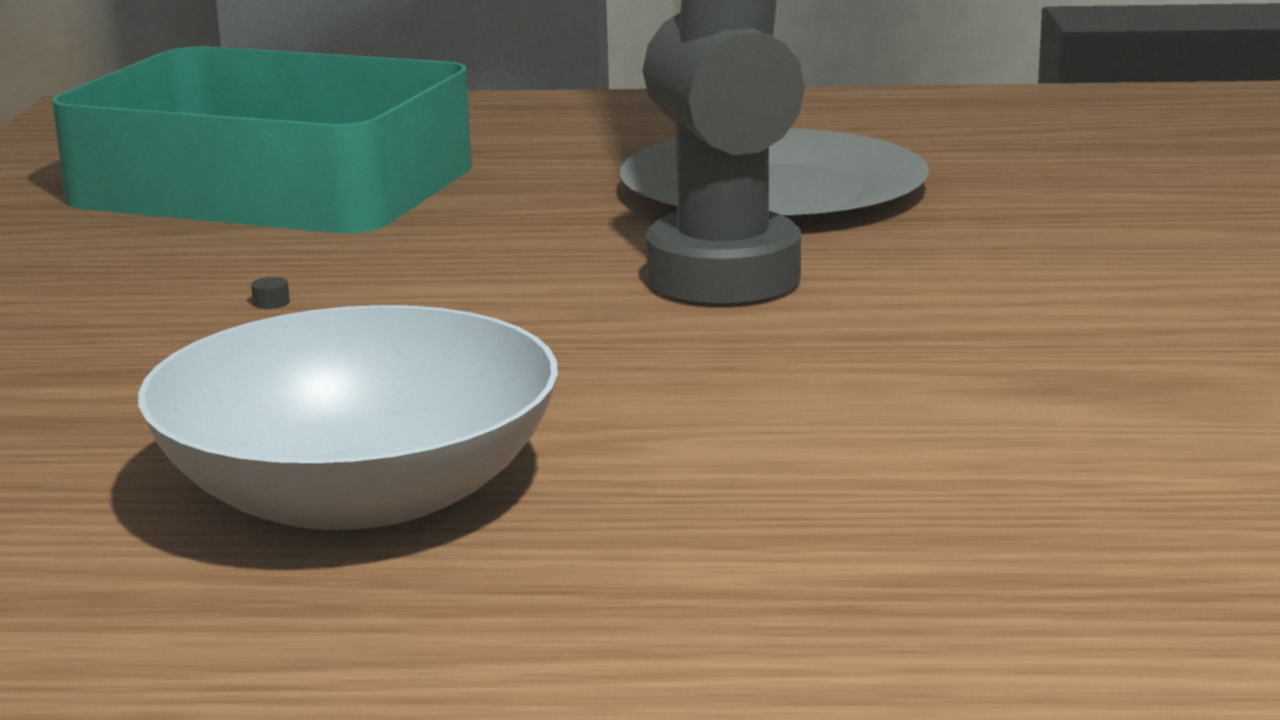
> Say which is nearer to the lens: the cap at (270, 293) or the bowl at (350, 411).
The bowl.
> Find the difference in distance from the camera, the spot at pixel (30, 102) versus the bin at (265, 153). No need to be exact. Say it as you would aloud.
Two hundred ninety-five centimetres.
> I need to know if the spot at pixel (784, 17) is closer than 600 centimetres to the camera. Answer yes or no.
Yes.
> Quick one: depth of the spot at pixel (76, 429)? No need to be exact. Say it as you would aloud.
One hundred two centimetres.
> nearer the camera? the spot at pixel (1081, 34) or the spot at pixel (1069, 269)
The spot at pixel (1069, 269).
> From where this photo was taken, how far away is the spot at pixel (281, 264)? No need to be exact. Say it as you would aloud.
One hundred twenty-six centimetres.
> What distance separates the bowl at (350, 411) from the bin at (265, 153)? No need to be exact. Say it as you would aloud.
Thirty-six centimetres.
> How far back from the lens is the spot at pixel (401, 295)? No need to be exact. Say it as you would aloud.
One hundred twenty centimetres.
